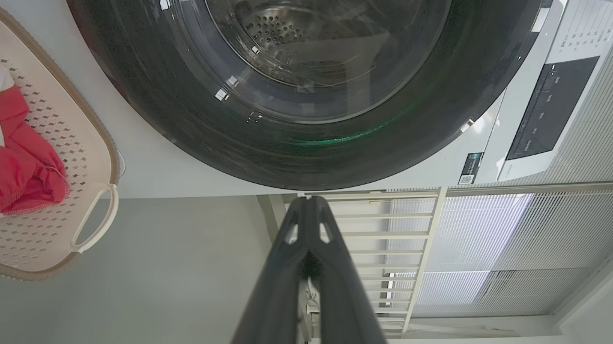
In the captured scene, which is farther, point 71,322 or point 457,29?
point 71,322

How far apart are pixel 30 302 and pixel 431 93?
64.9 centimetres

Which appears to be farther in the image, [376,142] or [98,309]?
[98,309]

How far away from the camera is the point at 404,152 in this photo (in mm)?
378

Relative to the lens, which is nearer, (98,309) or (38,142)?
(38,142)

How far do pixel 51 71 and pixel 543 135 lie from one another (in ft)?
2.222

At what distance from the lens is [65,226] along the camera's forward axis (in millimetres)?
393

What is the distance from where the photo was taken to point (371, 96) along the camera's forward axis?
1.198ft

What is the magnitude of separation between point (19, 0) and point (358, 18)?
0.380 metres

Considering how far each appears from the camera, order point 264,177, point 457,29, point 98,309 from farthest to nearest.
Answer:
point 98,309, point 264,177, point 457,29

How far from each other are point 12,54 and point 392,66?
434 mm

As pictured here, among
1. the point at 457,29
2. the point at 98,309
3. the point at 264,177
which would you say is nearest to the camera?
the point at 457,29

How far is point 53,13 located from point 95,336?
0.576m

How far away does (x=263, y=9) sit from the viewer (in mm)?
342

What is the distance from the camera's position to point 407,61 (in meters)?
0.330

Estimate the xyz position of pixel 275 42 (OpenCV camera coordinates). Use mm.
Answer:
(-39, -164, 363)

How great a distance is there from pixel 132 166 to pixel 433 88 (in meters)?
0.442

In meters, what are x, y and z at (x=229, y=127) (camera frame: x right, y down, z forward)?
(-0.100, -0.058, 0.383)

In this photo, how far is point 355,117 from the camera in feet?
1.261

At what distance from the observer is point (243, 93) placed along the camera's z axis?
1.293 feet

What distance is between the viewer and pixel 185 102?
35.5cm

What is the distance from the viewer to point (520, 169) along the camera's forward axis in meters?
0.471

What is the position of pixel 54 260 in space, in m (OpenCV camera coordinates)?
(-0.311, 0.111, 0.359)
